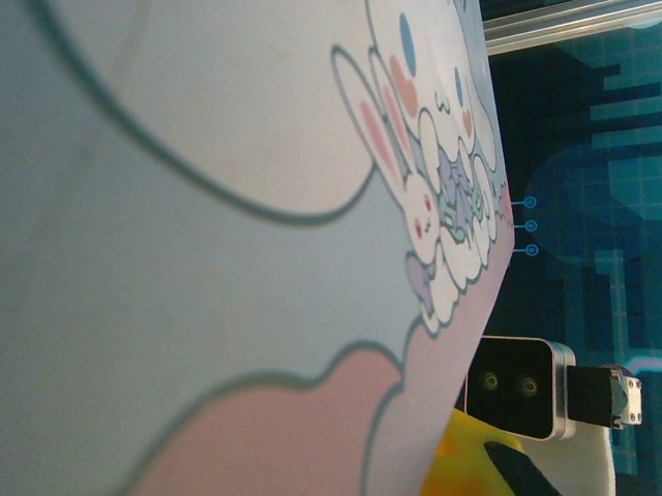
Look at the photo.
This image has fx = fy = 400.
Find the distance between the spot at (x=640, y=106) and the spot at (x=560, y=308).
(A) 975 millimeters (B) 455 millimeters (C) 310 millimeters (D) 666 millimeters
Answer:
(C) 310 millimeters
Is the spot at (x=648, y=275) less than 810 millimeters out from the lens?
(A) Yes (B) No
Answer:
(A) Yes
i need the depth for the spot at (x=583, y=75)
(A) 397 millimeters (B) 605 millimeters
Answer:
(B) 605 millimeters
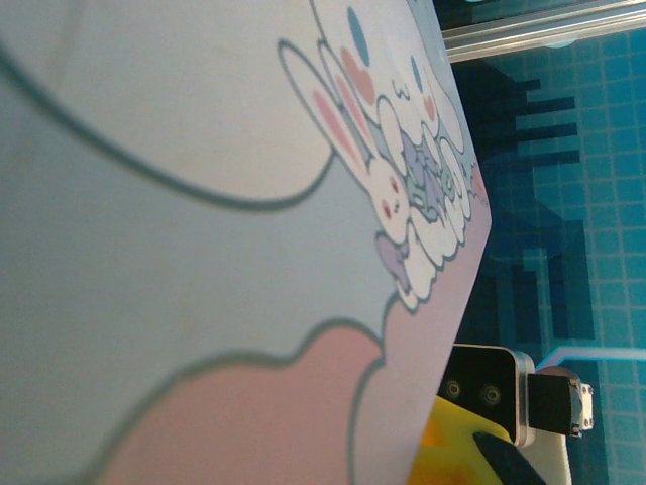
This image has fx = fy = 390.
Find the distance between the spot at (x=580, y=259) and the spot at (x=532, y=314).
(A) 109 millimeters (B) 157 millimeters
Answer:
(A) 109 millimeters
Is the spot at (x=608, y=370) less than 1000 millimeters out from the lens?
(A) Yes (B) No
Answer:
(A) Yes
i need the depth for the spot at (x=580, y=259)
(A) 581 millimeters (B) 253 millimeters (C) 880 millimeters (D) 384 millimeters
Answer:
(A) 581 millimeters
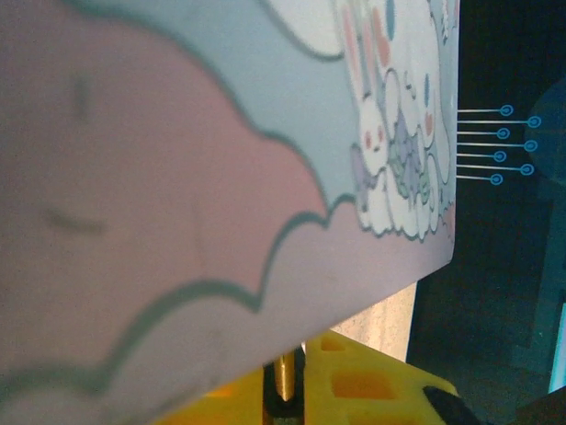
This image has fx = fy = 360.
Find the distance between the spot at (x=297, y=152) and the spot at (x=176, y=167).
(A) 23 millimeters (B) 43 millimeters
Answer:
(A) 23 millimeters
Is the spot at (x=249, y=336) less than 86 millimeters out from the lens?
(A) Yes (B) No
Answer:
(A) Yes
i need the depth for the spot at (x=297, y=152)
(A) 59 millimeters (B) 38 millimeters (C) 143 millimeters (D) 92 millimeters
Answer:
(A) 59 millimeters
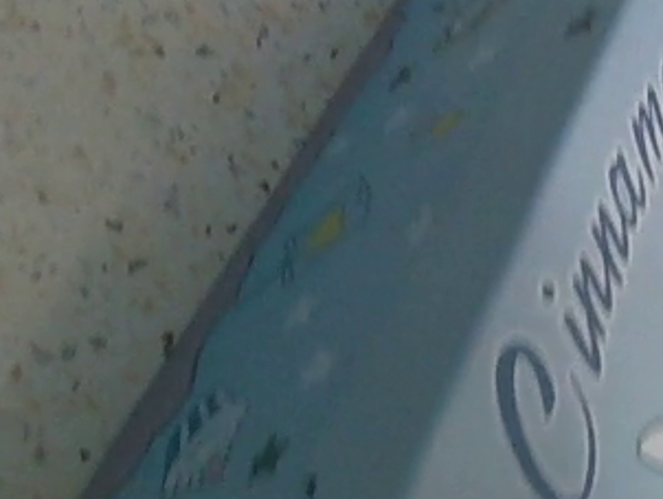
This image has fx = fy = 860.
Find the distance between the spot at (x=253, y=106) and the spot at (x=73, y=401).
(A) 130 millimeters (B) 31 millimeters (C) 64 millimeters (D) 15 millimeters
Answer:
(C) 64 millimeters
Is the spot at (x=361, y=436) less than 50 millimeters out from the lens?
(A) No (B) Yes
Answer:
(A) No
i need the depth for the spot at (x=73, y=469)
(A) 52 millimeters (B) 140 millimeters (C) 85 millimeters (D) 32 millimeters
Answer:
(B) 140 millimeters
